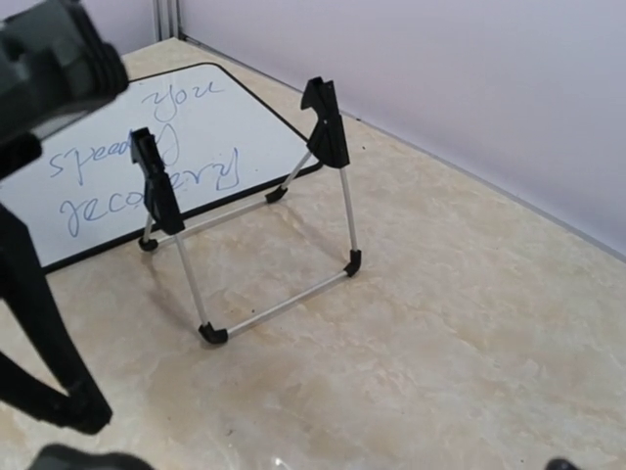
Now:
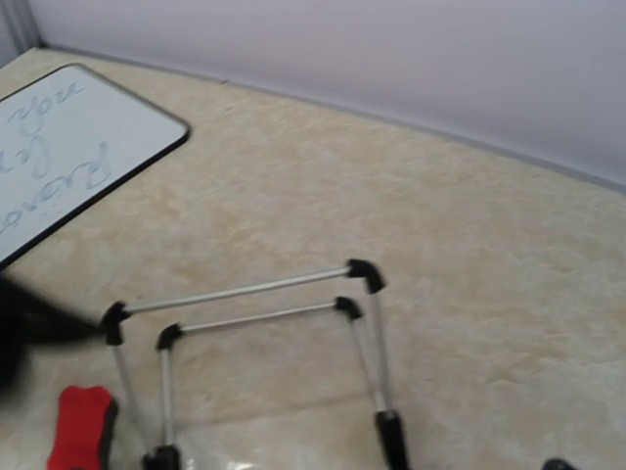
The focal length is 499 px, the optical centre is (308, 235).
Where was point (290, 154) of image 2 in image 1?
[418, 207]
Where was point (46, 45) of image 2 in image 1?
[185, 38]
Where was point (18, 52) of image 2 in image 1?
[157, 38]
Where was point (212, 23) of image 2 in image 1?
[363, 61]
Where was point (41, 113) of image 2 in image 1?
[176, 103]
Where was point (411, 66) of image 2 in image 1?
[550, 150]
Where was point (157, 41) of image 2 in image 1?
[302, 63]
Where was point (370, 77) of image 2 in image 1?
[506, 151]
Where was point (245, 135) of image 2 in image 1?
[376, 177]
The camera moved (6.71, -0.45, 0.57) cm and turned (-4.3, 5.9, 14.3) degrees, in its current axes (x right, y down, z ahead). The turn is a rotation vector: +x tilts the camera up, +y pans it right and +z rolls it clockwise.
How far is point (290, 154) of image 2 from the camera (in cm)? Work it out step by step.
Same point in image 1: (418, 207)
Lens distortion: small
Without the rotation = (418, 207) rotated by (4.3, -5.9, -14.3) degrees = (352, 150)
Disparity in x = 352 - 290 = 62 px
Pixels from centre = 352 - 308 = 44 px
Depth = (focal length * move right - pixels from centre * move ahead) / disparity = (499 * 6.71 - 44 * 0.57) / 62 = (3348.29 - 25.08) / 62 = 3323.21 / 62 = 53.6 cm
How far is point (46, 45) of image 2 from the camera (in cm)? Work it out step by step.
Same point in image 1: (185, 38)
Lens distortion: too large to triangulate
Depth by eye: about 77.8 cm
